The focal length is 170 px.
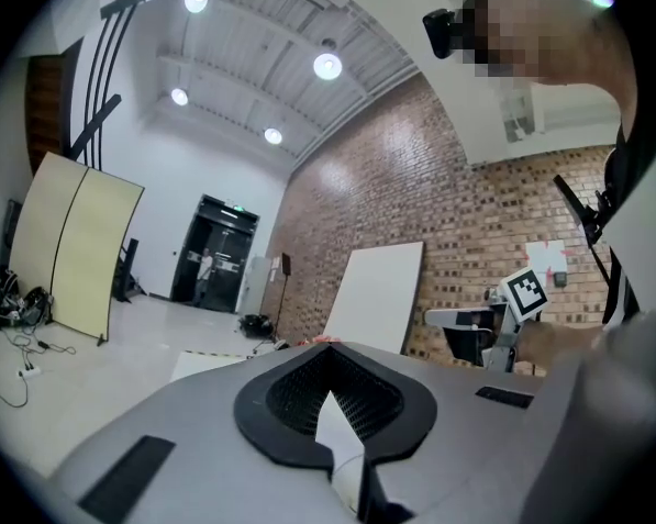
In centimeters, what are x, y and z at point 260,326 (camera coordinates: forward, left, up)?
(325.7, 142.1, -138.2)

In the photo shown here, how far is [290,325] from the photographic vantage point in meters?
2.84

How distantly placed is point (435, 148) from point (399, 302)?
1.79 metres

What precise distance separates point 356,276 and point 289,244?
2.49 m

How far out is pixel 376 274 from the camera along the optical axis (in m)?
1.61

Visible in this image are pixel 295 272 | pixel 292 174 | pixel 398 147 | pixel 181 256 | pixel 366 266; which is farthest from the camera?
pixel 292 174

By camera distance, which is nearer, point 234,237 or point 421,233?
point 421,233

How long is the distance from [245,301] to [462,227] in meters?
4.63

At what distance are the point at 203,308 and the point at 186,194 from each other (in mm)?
3417

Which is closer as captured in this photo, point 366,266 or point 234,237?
point 366,266

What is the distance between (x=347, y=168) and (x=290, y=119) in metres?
3.11

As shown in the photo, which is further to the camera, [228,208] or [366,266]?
[228,208]

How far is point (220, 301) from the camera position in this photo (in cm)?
447.4

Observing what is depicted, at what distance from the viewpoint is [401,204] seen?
1.73 metres

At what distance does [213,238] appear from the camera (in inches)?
175.48

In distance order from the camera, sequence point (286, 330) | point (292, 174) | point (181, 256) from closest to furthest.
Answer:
point (286, 330)
point (181, 256)
point (292, 174)

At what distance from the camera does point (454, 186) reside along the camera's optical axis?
1.28 m

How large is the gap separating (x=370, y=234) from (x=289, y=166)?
5.34m

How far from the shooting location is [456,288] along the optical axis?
1.11m

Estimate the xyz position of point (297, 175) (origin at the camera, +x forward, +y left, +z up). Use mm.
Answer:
(5284, 1055, 2995)

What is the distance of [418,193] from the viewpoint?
1.59 metres

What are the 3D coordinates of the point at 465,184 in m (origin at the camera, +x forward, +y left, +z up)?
(1.197, -1.270, 0.721)

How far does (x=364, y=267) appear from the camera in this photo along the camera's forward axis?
70.01 inches
